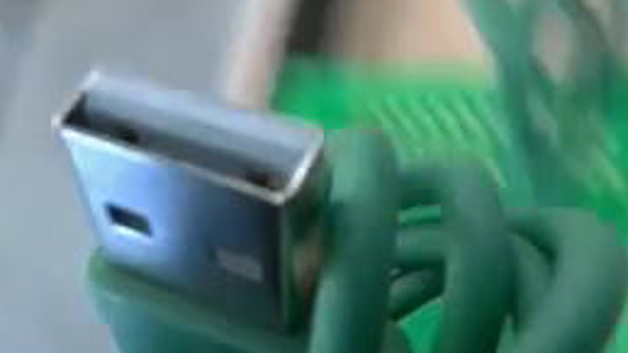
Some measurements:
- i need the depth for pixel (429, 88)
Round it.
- Roughly 10 in.
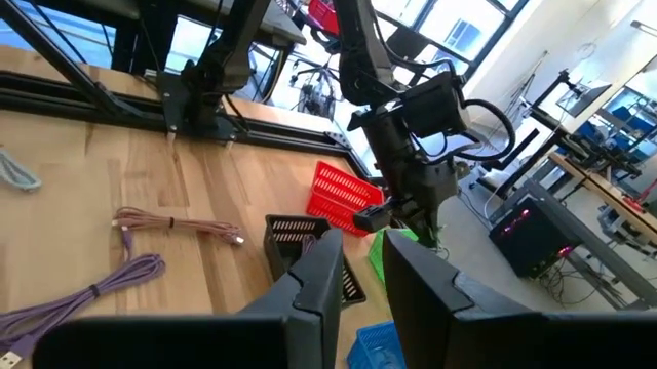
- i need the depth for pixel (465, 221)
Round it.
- Roughly 119 in.
